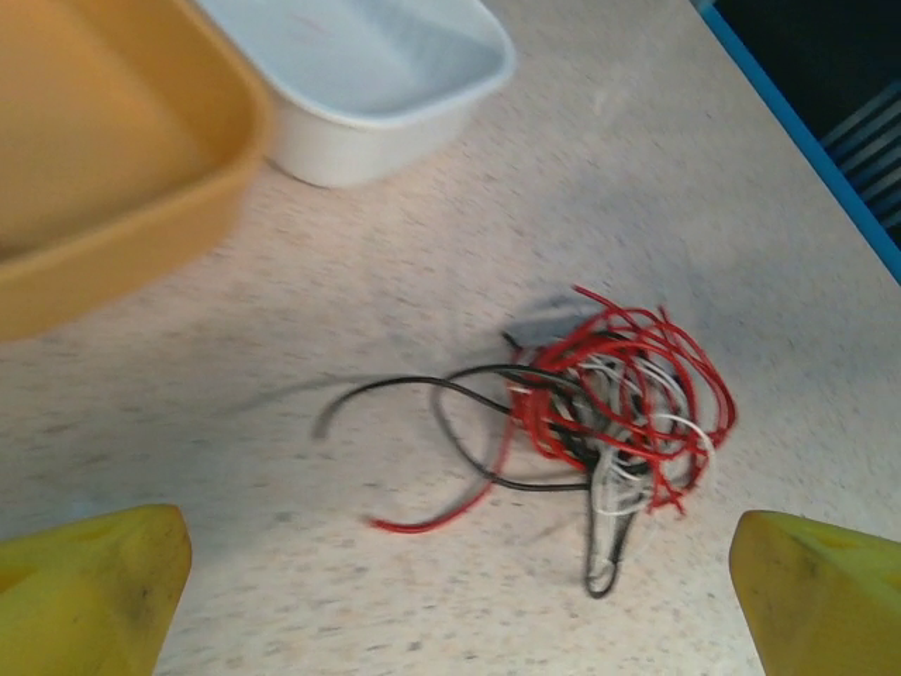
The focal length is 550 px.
Operator: If the orange tray at (135,116) were slid sideways to the nearer side edge of the photo, which edge would it reach, right or left?
Robot: left
Operator: Does a leftward nudge carry the orange tray at (135,116) away from the centre or toward the centre of the image?
Robot: away from the centre
